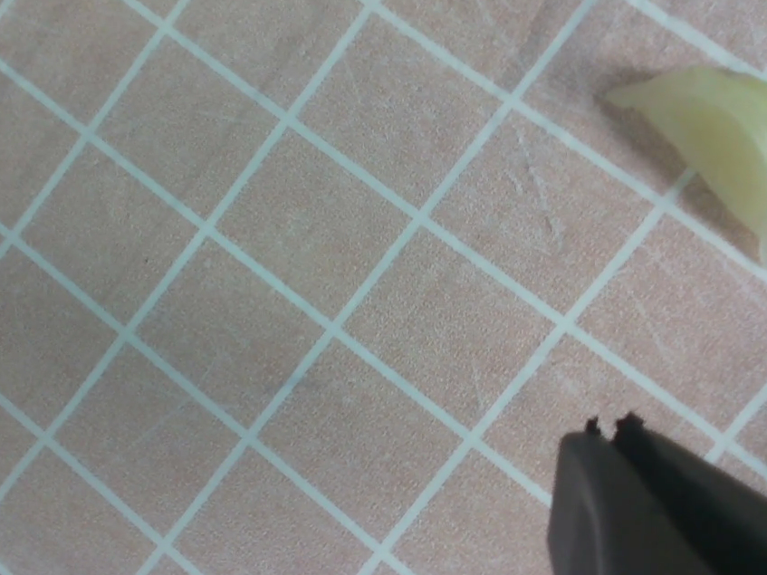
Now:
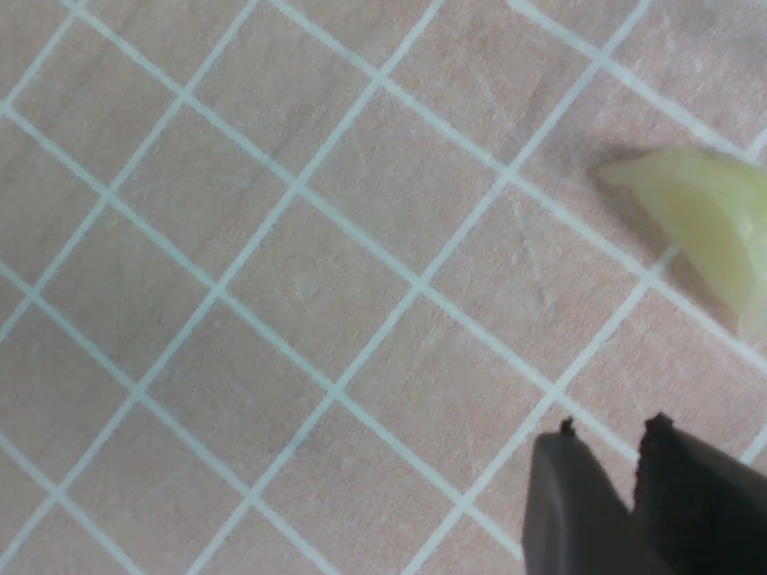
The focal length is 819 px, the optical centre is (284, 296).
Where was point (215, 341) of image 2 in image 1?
[206, 282]
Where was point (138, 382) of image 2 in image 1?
[125, 324]
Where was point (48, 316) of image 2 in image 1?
[29, 259]
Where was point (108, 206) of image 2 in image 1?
[88, 145]
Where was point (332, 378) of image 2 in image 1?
[330, 316]
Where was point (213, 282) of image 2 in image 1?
[201, 221]
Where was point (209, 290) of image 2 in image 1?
[198, 228]
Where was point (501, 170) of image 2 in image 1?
[503, 97]
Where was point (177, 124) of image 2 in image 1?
[158, 58]
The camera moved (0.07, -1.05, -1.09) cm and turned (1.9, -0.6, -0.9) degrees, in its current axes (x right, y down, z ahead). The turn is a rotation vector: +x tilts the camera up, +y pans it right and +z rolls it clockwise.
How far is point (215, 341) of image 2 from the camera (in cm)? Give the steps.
Same point in image 1: (206, 282)
Lens distortion: small
Corrected for the turn = (206, 282) rotated by (-1.9, 0.6, 0.9) degrees = (215, 308)
Shift in y = 308 - 341 = -33 px
Pixels from centre = 308 - 296 = 12 px
Depth = (focal length * move down - pixels from centre * move ahead) / shift = (819 * (-1.05) - 12 * (-1.09)) / (-33) = (-859.95 - (-13.08)) / (-33) = -846.87 / (-33) = 25.7 cm
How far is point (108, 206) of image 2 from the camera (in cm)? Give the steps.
Same point in image 1: (88, 145)
Lens distortion: small
Corrected for the turn = (88, 145) rotated by (-1.9, 0.6, 0.9) degrees = (100, 170)
Shift in y = 170 - 206 = -36 px
Pixels from centre = 170 - 296 = -126 px
Depth = (focal length * move down - pixels from centre * move ahead) / shift = (819 * (-1.05) - (-126) * (-1.09)) / (-36) = (-859.95 - 137.34) / (-36) = -997.29 / (-36) = 27.7 cm
